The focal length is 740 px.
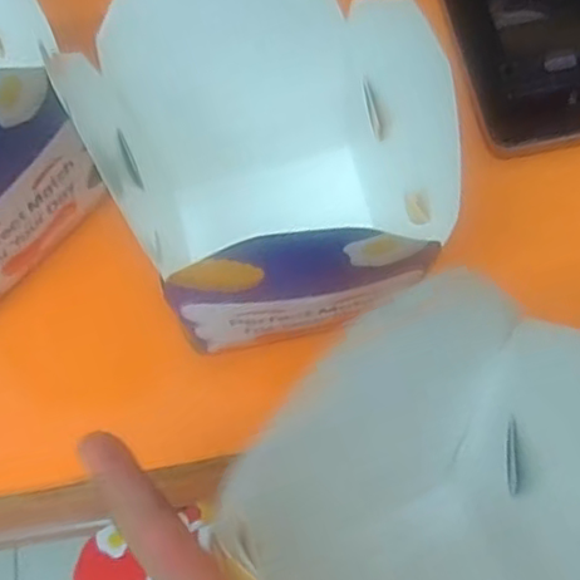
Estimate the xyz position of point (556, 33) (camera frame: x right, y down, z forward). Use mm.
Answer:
(132, -122, 376)

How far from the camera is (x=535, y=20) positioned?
380 millimetres

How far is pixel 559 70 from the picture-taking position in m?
0.366

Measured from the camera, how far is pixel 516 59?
1.218 ft

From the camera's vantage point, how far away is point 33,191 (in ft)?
1.026

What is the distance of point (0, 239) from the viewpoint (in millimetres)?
312

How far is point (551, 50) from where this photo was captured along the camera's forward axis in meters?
0.371

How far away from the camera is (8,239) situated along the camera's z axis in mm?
317

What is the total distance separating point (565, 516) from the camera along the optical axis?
0.199 m

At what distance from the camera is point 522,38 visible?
1.234 feet
